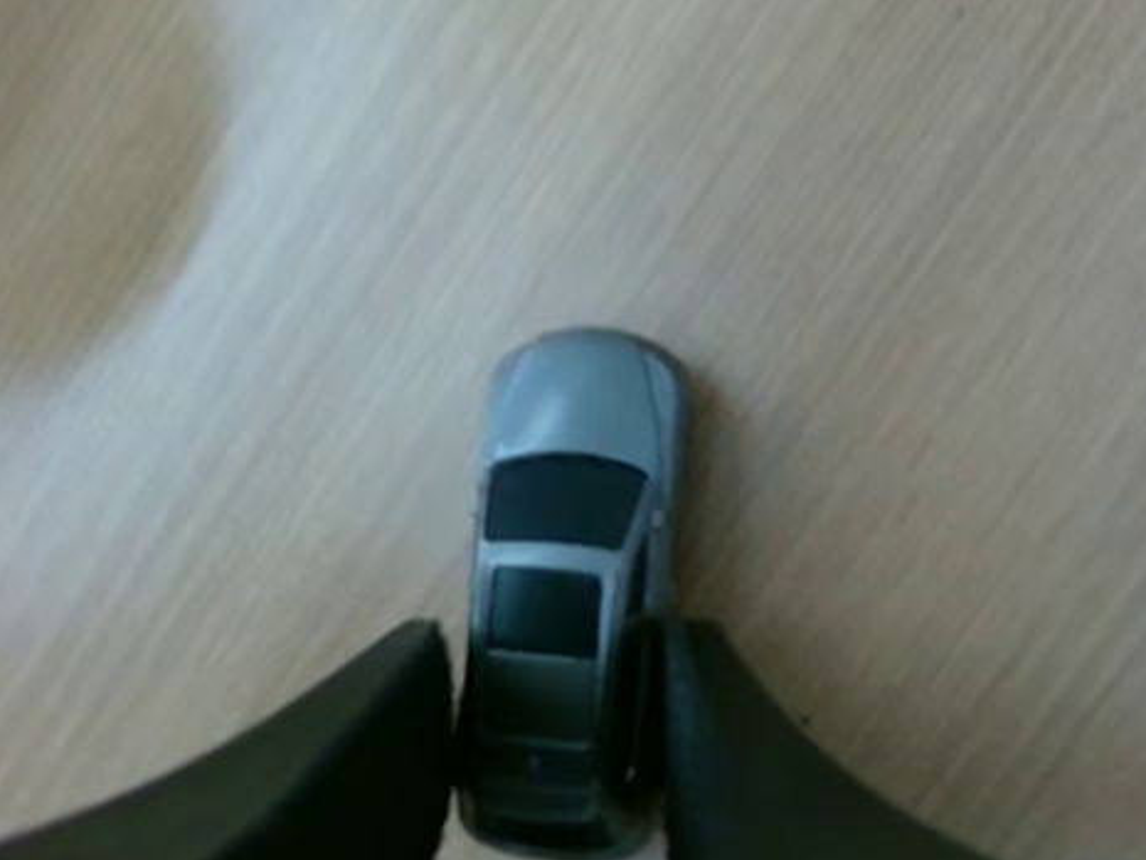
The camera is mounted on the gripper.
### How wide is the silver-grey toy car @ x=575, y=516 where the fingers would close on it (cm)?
2.5 cm

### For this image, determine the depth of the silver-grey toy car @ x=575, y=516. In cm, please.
11.0 cm

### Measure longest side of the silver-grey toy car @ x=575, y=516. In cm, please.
6.2 cm

